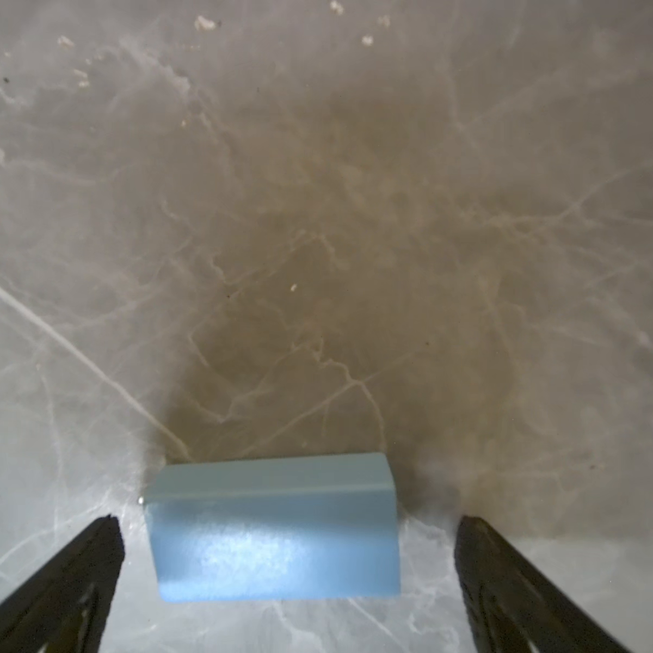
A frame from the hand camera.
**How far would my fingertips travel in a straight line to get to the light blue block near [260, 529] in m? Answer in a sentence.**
The light blue block near [260, 529] lies roughly 0.009 meters from the fingertips.

